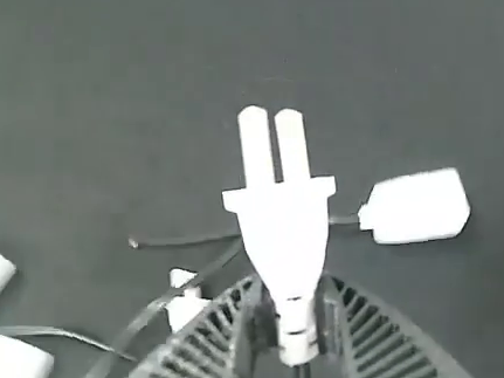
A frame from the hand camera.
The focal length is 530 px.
Pick the farther one: the socket at pixel (416, 207) or the plug at pixel (278, 207).
(1) the plug
(2) the socket
Answer:
2
